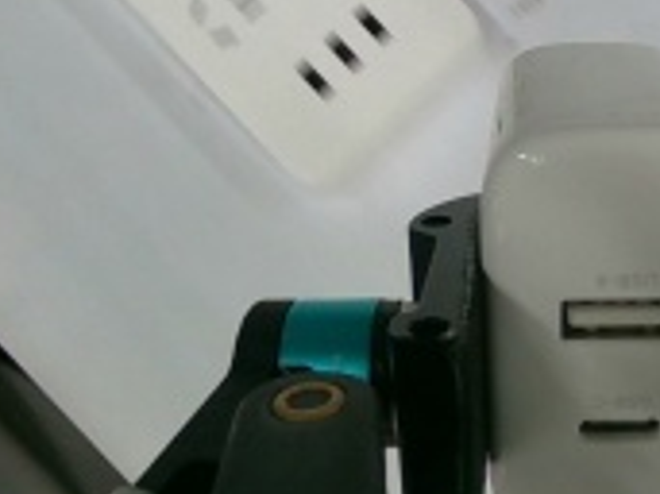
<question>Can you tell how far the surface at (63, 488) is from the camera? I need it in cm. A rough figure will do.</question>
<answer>37cm</answer>
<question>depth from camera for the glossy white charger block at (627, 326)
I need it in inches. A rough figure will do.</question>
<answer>4in</answer>
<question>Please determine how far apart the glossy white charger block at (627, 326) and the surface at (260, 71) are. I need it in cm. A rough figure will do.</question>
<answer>24cm</answer>
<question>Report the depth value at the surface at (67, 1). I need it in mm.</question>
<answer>358mm</answer>
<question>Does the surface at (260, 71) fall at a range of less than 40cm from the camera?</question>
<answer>yes</answer>
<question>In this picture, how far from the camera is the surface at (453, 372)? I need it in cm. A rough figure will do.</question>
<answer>8cm</answer>
